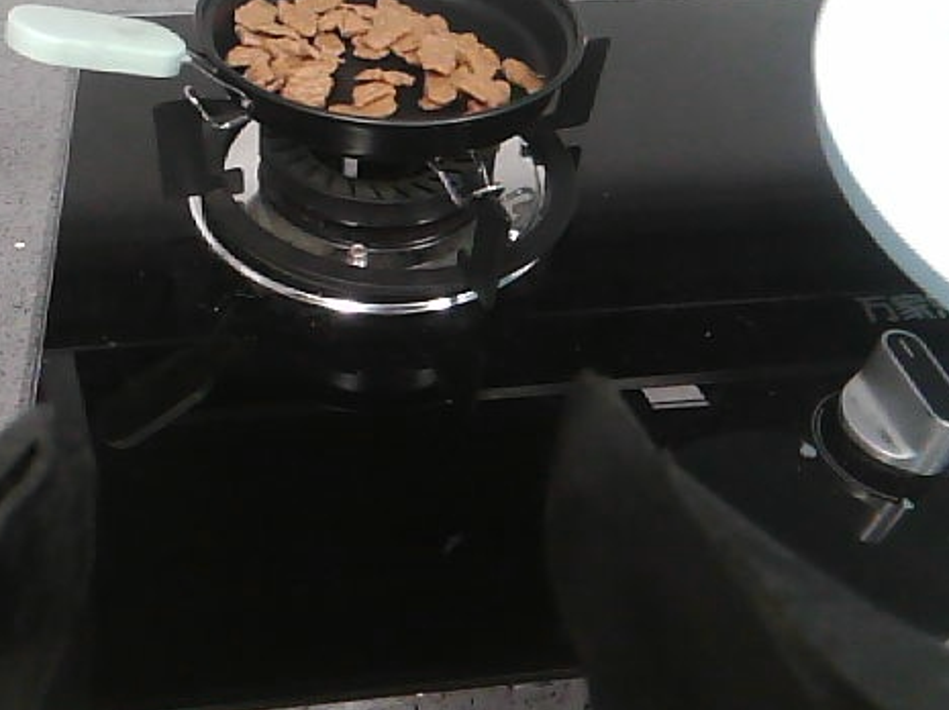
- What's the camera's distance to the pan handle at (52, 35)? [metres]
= 0.343
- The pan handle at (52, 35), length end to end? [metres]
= 0.062
